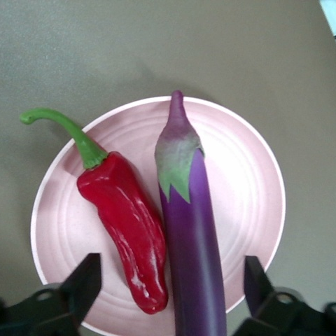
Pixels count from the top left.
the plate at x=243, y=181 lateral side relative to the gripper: Right.
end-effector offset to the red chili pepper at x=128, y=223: Left: 3.2 centimetres, up: 2.4 centimetres, forward: 2.3 centimetres.
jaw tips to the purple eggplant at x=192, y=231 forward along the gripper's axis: 2.2 centimetres.
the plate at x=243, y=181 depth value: 24.3 centimetres.
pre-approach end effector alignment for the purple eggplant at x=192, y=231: Right: 1.2 centimetres, up: 1.9 centimetres.
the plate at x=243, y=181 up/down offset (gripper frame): Up: 4.6 centimetres.
